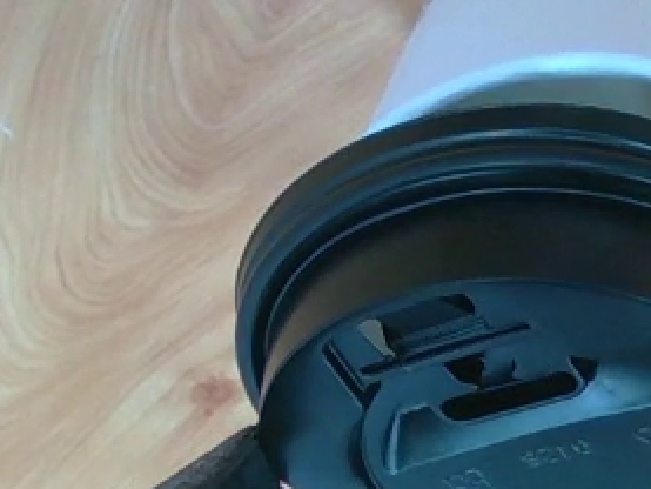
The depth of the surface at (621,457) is 13.4 centimetres.
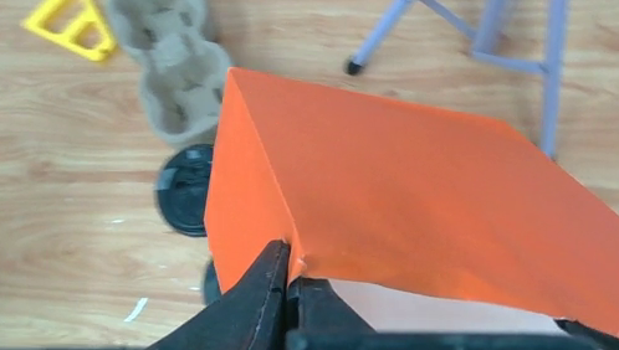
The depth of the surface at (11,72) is 69.9 centimetres.
